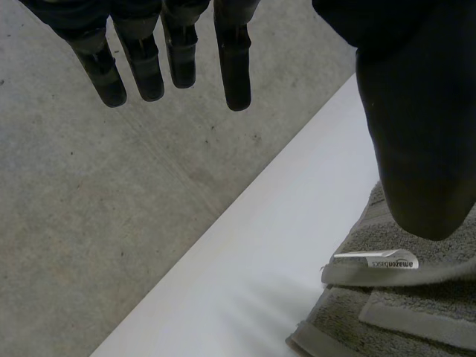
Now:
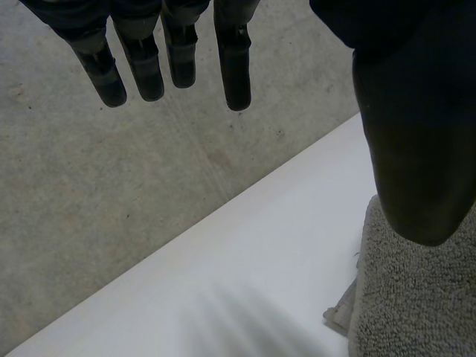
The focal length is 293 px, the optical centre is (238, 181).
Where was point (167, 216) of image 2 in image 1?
[162, 245]
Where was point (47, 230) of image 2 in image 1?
[42, 288]
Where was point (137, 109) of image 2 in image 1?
[109, 145]
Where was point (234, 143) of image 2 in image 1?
[213, 157]
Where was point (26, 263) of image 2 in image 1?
[27, 327]
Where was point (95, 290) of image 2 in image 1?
[105, 336]
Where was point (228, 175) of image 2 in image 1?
[214, 190]
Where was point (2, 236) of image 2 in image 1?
out of view
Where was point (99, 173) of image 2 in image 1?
[83, 218]
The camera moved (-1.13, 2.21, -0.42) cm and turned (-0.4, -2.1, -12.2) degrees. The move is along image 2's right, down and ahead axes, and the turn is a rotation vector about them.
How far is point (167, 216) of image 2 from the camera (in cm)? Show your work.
In image 1: (162, 245)
Lens distortion: small
With the camera's turn undone = (162, 245) rotated by (0.4, 2.1, 12.2) degrees = (162, 226)
Shift in y = 226 - 216 = 10 px
Pixels from centre = 226 - 181 = 45 px
Depth = (focal length * move down - pixels from centre * move ahead) / shift = (293 * 2.21 - 45 * (-0.42)) / 10 = (647.53 - (-18.9)) / 10 = 666.43 / 10 = 66.6 cm
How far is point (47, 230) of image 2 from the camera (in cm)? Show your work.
In image 1: (42, 288)
Lens distortion: small
With the camera's turn undone = (42, 288) rotated by (0.4, 2.1, 12.2) degrees = (40, 242)
Shift in y = 242 - 230 = 12 px
Pixels from centre = 242 - 181 = 61 px
Depth = (focal length * move down - pixels from centre * move ahead) / shift = (293 * 2.21 - 61 * (-0.42)) / 12 = (647.53 - (-25.62)) / 12 = 673.15 / 12 = 56.1 cm
